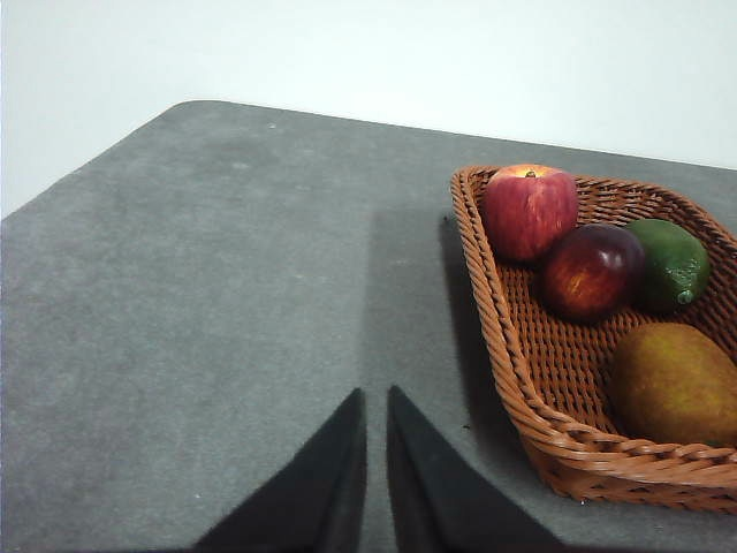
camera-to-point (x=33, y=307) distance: 313 mm
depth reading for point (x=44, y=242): 372 mm
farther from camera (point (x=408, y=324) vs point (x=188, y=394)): point (x=408, y=324)
